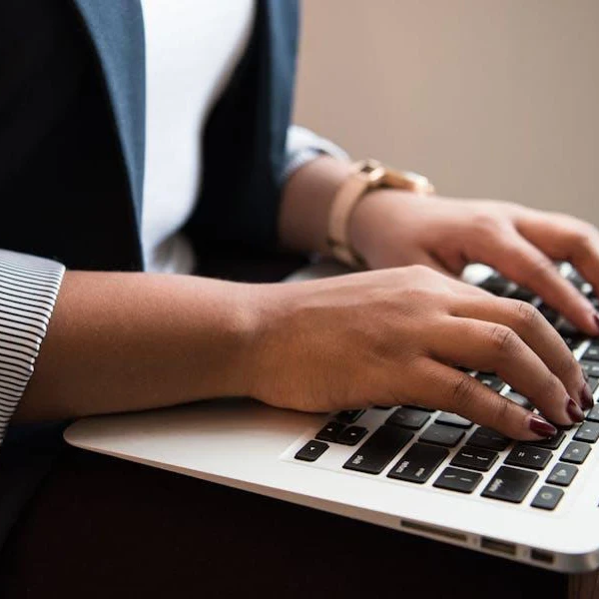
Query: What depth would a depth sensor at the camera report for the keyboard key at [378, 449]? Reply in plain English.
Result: The keyboard key at [378, 449] sits 69.4 cm from the camera.
